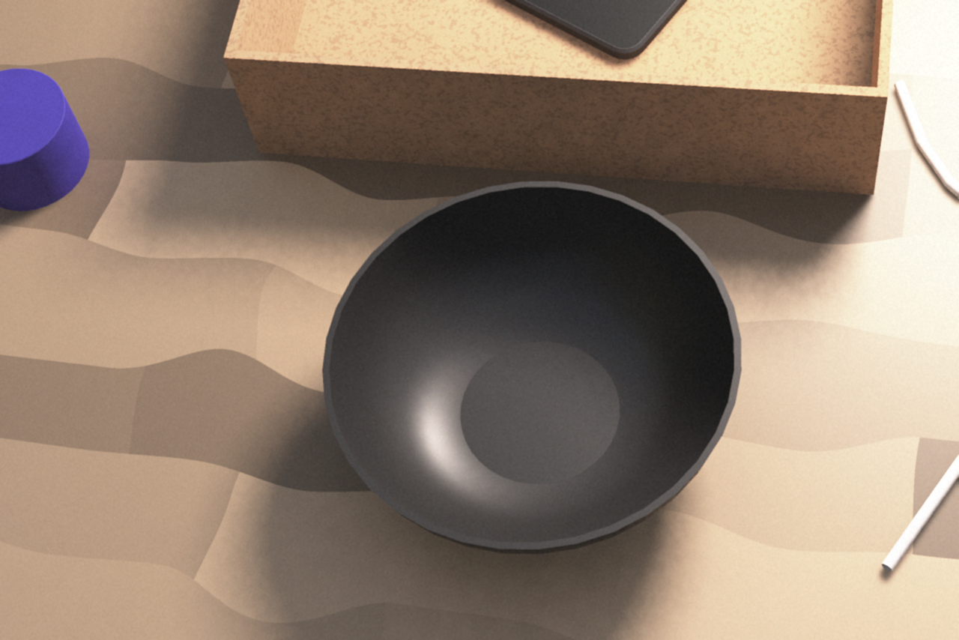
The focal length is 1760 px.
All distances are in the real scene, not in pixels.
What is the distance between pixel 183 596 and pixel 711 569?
226 mm

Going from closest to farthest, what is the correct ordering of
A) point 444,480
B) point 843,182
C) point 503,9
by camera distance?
1. point 444,480
2. point 843,182
3. point 503,9

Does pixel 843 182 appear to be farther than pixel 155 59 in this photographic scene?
No

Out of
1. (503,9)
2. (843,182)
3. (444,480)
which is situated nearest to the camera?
(444,480)

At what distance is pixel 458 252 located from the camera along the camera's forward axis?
79.7cm

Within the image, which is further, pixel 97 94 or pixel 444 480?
pixel 97 94

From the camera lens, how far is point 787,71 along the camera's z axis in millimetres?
864

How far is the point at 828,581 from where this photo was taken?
2.405 feet

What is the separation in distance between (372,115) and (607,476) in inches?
8.21

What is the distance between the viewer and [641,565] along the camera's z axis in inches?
29.36

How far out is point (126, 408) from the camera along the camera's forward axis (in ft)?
2.665

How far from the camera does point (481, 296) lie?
31.68 inches

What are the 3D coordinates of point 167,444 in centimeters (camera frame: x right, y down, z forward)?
(-14.2, 5.7, 80.0)

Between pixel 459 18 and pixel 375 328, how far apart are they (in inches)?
8.01

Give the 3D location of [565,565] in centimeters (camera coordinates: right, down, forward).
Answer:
(3.6, 10.4, 75.0)

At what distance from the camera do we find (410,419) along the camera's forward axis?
2.558 feet

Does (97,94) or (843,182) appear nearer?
(843,182)

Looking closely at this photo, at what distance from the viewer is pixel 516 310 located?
0.806m

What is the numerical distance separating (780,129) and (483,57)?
0.559 ft

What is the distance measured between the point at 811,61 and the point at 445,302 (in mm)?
224

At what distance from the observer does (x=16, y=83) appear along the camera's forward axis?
2.842 ft

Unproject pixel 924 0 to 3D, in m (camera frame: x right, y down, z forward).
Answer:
(0.222, -0.159, 0.880)

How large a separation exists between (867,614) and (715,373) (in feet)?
0.385
